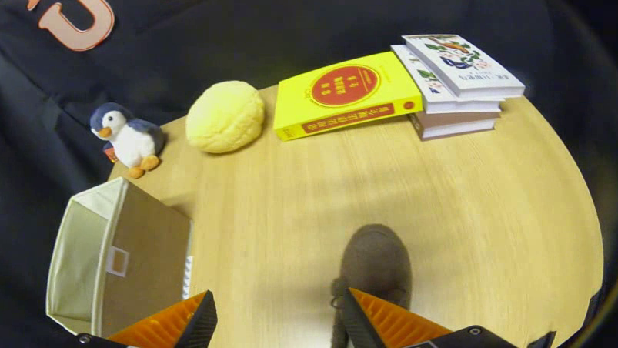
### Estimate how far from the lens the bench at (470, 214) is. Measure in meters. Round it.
I'd say 0.31 meters.

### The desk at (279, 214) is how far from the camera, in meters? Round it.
Approximately 0.40 meters.

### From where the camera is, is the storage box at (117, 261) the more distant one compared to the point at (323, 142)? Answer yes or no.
No.

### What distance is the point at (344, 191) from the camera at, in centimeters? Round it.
Depth: 39 centimeters.

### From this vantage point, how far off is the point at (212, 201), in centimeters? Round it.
Somewhere near 45 centimeters.

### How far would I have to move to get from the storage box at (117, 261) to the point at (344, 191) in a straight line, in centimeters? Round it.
My estimate is 34 centimeters.

